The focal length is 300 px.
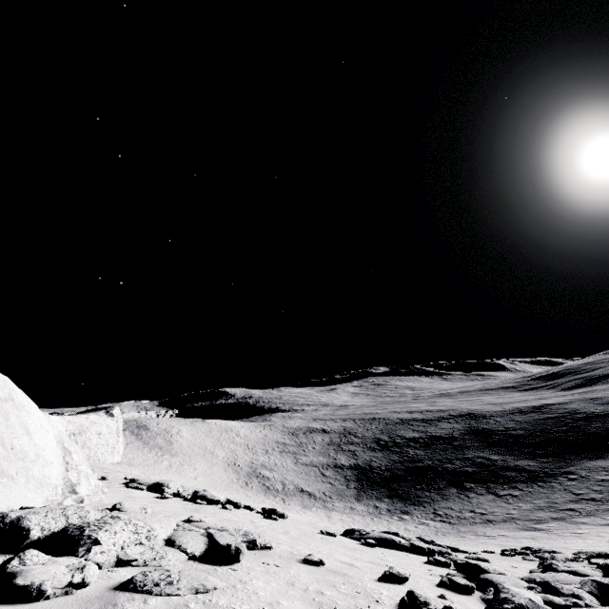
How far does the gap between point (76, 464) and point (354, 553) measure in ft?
28.5

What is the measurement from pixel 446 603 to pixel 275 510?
1293 centimetres

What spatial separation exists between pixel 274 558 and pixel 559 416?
8462 centimetres

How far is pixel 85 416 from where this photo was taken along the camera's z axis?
41156 millimetres

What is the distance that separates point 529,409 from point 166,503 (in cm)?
9565

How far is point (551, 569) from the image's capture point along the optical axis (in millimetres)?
8867

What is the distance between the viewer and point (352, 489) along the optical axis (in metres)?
53.4

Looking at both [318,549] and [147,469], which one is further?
[147,469]

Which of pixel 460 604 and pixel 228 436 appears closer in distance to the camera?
pixel 460 604

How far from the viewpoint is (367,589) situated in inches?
198

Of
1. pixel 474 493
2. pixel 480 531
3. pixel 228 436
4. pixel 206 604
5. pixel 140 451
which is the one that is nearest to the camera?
pixel 206 604

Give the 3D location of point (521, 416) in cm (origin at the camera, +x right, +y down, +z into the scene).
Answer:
(5289, 2719, 7406)

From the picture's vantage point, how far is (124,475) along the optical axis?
66.1 ft

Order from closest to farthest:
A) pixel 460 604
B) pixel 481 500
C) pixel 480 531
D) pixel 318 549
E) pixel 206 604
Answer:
pixel 206 604, pixel 460 604, pixel 318 549, pixel 480 531, pixel 481 500

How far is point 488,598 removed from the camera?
16.9 ft

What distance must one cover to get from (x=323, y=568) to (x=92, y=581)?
4.23 metres

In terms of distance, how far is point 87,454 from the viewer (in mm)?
37406

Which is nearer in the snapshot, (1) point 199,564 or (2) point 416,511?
(1) point 199,564

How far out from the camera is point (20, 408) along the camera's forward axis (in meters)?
8.06

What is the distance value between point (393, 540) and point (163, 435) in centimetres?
6544

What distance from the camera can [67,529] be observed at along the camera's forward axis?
4453mm

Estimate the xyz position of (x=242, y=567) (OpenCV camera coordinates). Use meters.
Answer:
(-1.05, 4.42, 5.12)

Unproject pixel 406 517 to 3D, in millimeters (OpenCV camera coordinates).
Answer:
(13668, 28418, 40688)
